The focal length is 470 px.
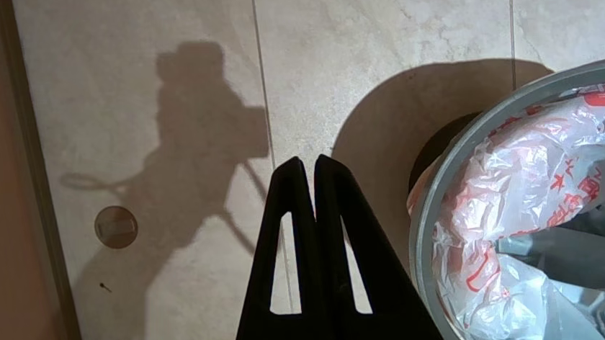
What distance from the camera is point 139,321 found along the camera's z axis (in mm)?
645

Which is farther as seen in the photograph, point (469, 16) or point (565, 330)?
point (469, 16)

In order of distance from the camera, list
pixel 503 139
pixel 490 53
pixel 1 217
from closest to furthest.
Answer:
1. pixel 503 139
2. pixel 1 217
3. pixel 490 53

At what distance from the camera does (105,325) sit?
0.65 metres

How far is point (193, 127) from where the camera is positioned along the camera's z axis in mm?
620

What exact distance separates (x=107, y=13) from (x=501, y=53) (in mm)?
510

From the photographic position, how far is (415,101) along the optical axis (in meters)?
0.62

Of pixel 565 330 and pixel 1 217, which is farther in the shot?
pixel 1 217

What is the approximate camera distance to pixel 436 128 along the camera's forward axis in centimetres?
62.3

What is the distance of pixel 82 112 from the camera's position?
2.021 ft

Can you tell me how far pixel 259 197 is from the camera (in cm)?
63.3

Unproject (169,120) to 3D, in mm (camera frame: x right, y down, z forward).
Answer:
(-180, -66, 619)

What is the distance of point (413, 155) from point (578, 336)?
0.970 feet

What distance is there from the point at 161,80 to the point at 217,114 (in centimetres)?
8.7

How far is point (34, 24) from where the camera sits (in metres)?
0.61

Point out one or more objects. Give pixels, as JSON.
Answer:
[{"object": "bin", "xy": [440, 166]}]

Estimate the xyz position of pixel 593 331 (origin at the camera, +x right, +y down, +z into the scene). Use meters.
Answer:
(0.233, 0.130, 0.384)

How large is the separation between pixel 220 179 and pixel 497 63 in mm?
387
